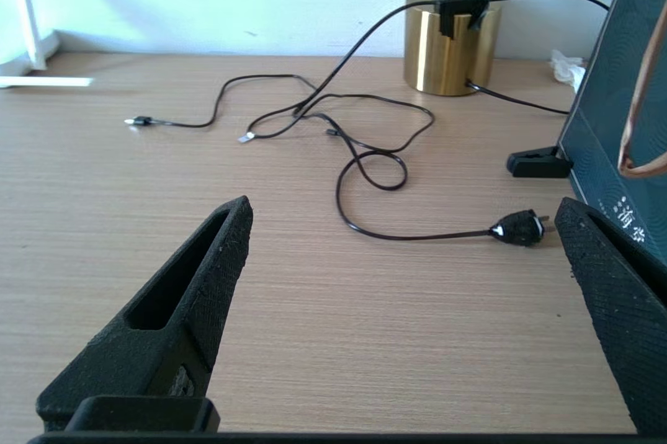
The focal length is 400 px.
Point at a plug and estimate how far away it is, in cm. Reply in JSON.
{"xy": [519, 229], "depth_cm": 34.5}
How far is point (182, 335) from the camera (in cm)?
7.5
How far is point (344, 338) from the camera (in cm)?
29.7
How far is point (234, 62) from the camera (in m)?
0.605
